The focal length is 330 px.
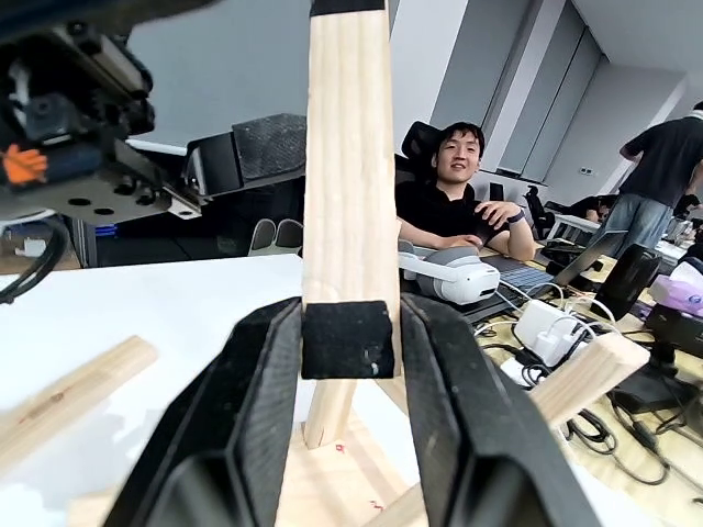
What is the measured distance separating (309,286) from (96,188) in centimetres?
7.4

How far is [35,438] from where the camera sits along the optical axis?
0.874ft

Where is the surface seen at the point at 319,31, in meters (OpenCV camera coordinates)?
(-0.011, -0.091, 0.120)

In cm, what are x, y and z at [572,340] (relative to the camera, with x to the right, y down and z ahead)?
(34.6, 9.0, 52.2)

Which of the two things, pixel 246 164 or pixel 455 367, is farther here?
pixel 246 164

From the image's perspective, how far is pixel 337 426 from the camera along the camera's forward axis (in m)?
0.307

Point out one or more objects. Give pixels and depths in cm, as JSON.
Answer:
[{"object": "leg", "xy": [349, 165], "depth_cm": 11.0}]

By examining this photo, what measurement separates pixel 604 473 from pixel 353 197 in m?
0.512

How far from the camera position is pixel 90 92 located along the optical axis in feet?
0.358

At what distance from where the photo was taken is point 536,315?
22.98 inches

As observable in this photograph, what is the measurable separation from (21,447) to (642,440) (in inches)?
28.71

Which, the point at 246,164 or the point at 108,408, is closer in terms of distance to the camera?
the point at 246,164

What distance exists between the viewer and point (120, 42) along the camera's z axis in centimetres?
10.6

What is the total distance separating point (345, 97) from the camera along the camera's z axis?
115mm

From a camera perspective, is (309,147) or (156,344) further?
(156,344)

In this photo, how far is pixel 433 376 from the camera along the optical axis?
6.4 cm

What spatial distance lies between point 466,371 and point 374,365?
3.5cm

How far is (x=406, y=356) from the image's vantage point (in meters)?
0.089
